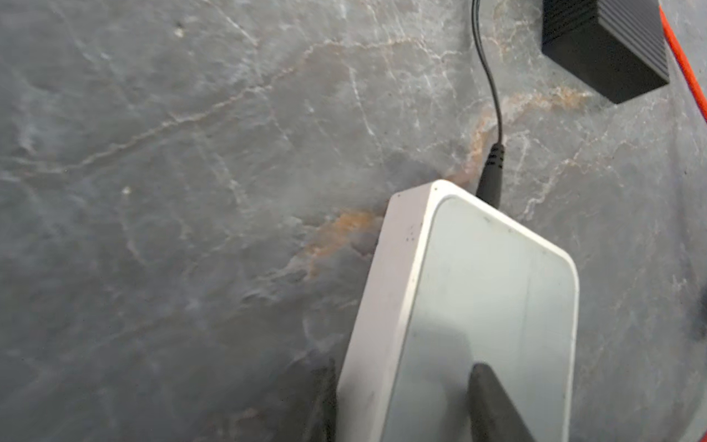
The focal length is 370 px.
From where the picture was taken, the point at 191,282 is about 3.7in away.
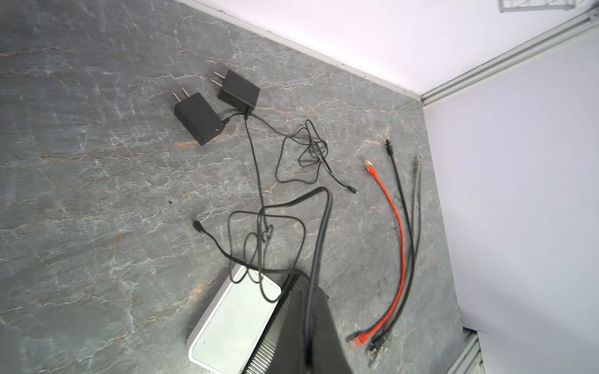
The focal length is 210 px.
From where the picture was taken, the point at 249,292 is about 10.4in away.
